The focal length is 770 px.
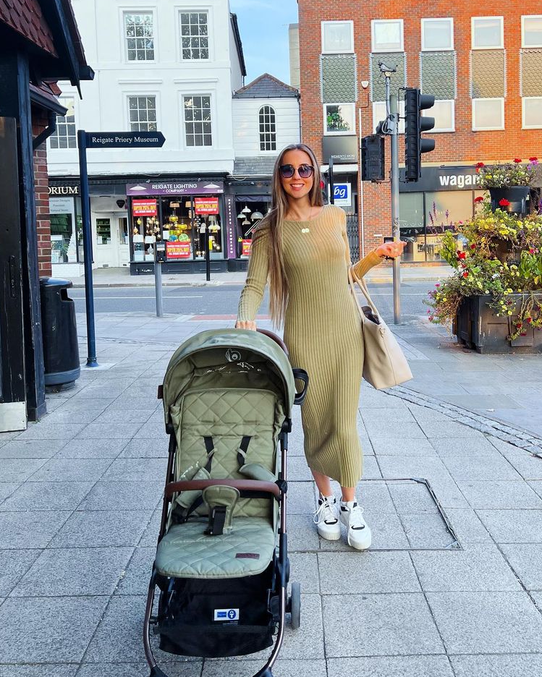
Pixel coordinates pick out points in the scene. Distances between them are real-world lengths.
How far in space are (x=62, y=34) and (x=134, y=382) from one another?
374cm

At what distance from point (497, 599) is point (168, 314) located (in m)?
13.6

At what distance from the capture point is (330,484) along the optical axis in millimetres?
4355

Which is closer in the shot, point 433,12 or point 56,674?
point 56,674

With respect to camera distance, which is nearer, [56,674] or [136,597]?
[56,674]

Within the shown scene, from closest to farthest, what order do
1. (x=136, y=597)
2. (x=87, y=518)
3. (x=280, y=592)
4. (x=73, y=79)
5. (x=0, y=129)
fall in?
(x=280, y=592), (x=136, y=597), (x=87, y=518), (x=0, y=129), (x=73, y=79)

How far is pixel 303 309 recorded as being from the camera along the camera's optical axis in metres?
3.89

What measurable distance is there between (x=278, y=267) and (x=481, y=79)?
30.4 meters

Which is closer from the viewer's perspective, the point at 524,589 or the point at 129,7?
the point at 524,589

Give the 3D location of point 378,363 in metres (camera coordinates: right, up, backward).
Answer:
(0.54, -0.13, -3.88)

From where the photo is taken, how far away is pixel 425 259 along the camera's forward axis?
102 feet

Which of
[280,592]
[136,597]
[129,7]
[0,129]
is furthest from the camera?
[129,7]

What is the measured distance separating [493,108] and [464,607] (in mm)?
30928

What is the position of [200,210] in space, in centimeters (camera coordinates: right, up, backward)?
(-285, 516, -3114)

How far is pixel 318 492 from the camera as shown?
15.0 feet

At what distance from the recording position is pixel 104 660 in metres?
3.03

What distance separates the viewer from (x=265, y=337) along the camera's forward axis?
3239mm

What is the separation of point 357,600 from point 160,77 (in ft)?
99.5

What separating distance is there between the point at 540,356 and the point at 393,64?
79.7ft

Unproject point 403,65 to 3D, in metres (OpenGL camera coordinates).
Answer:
(5.33, 10.98, -31.16)

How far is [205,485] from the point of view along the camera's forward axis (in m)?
2.80

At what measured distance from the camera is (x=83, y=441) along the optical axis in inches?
248

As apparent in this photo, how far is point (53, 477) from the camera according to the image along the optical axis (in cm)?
537
